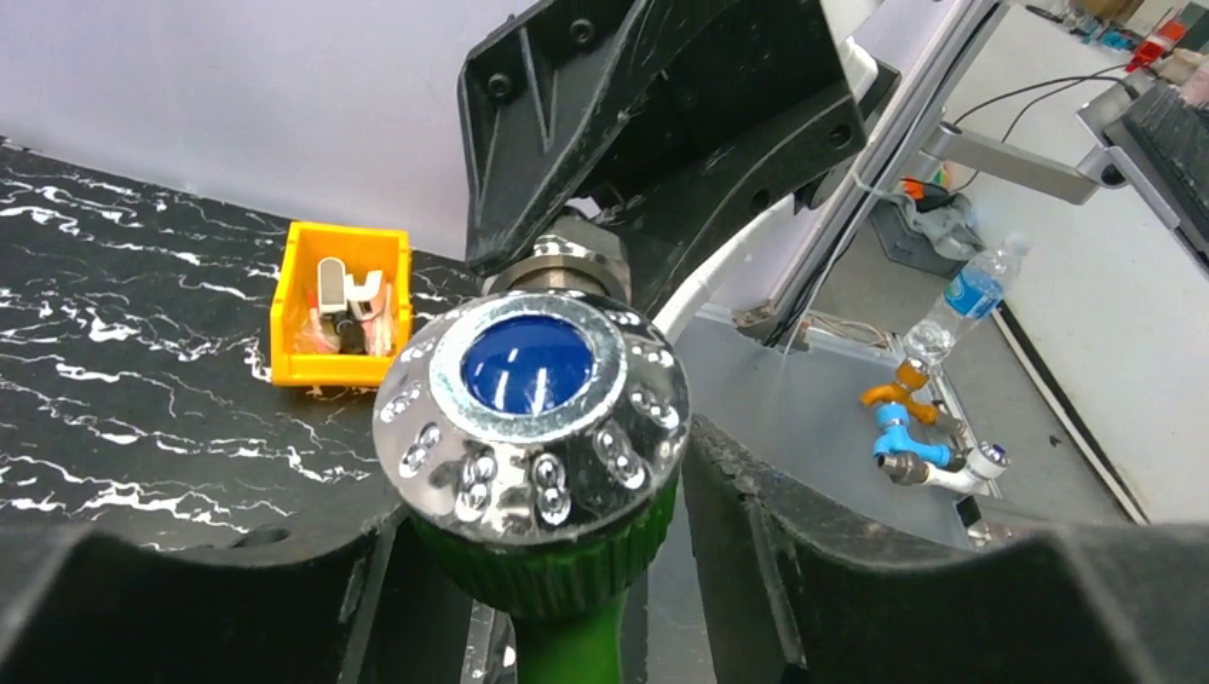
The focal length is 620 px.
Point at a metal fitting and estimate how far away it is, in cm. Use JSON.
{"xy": [576, 260], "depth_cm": 14.4}
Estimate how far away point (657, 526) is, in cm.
9.2
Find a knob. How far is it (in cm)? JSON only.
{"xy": [531, 406], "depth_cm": 8.4}
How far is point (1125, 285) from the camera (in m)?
2.228
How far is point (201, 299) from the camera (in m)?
0.637
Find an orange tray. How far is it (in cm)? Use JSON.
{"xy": [371, 250], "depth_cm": 66.9}
